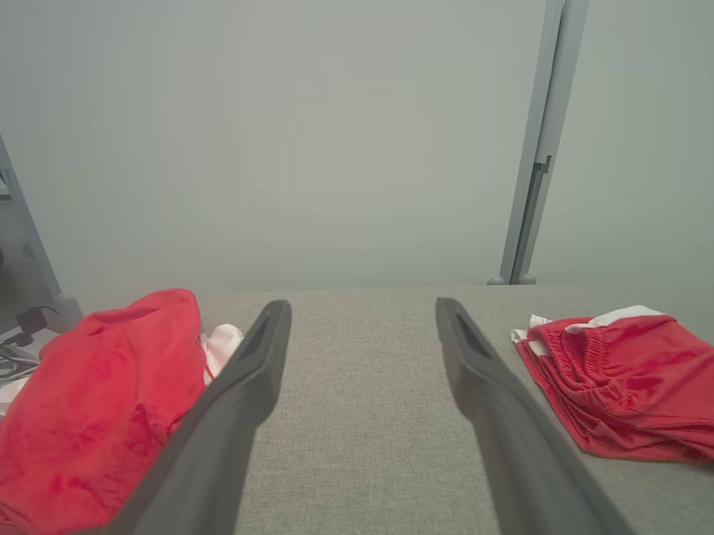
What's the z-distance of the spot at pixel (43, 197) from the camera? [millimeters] 668 mm
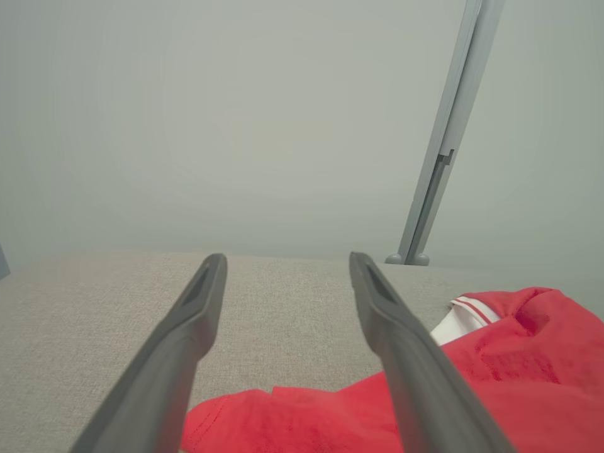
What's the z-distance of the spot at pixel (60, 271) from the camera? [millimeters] 366 mm
